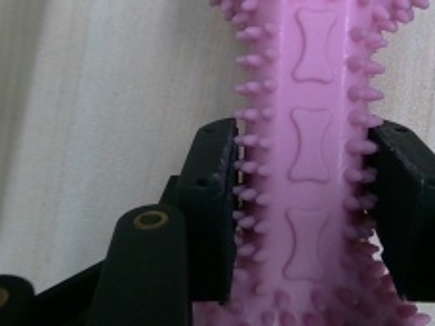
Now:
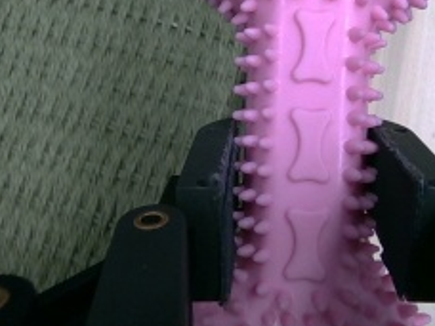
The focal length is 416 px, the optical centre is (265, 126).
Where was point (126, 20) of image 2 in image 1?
out of view
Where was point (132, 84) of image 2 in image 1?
out of view
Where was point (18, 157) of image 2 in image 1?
out of view
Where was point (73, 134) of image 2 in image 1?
out of view
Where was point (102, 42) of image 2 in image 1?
out of view
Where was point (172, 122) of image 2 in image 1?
out of view
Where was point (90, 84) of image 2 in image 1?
out of view
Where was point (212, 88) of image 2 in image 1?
out of view
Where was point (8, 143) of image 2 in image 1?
out of view
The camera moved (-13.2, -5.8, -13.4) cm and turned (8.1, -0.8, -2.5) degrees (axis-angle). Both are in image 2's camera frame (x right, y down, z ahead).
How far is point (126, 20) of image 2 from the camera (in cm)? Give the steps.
Match in image 1: out of view, so can't triangulate
Depth by eye ≈ 27.6 cm
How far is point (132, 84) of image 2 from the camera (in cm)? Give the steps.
Match in image 1: out of view, so can't triangulate
Depth by eye ≈ 26.8 cm
